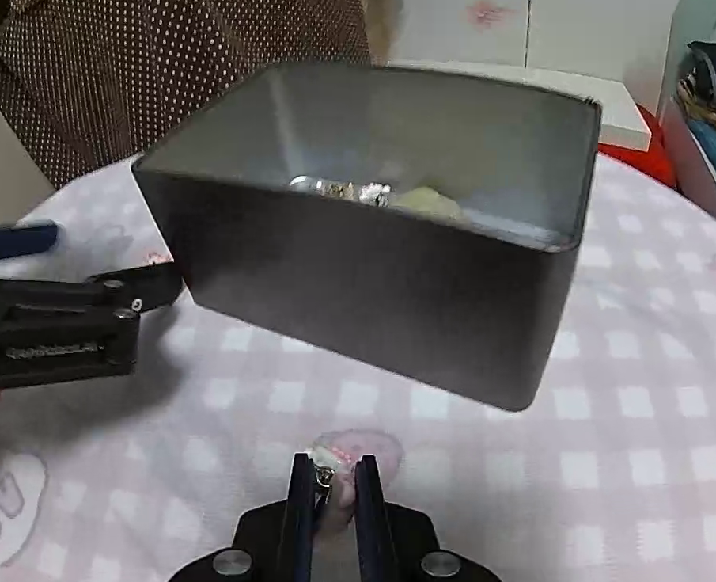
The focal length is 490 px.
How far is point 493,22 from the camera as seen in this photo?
1081 millimetres

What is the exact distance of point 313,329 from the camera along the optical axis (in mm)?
168

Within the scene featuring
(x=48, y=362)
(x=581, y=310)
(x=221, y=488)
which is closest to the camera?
(x=48, y=362)

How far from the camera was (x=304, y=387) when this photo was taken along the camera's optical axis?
0.541 ft

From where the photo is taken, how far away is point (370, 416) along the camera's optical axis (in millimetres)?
154

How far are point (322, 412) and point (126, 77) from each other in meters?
0.626

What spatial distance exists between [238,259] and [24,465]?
0.393 feet

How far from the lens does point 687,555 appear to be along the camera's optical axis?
10.6 cm

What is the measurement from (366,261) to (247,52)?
22.50 inches

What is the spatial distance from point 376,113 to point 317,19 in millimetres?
646

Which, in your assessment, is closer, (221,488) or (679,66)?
(221,488)

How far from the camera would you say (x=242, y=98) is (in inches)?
7.64

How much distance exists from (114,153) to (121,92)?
14.4cm

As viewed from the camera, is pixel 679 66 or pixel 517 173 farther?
pixel 679 66

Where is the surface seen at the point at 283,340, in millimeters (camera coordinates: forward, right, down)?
(180, -28, 18)

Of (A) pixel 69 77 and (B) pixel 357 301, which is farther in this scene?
(A) pixel 69 77

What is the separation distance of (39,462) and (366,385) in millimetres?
130

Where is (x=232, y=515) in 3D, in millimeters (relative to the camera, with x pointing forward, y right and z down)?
(134, -38, 67)

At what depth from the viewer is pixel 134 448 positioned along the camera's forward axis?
0.503 feet

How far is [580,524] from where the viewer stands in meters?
0.120

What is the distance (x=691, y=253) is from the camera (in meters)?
0.191

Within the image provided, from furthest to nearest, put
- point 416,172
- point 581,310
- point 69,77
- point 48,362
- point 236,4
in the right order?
point 69,77
point 236,4
point 416,172
point 581,310
point 48,362

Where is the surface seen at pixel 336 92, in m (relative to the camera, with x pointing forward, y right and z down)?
(0.202, -0.008, -0.087)
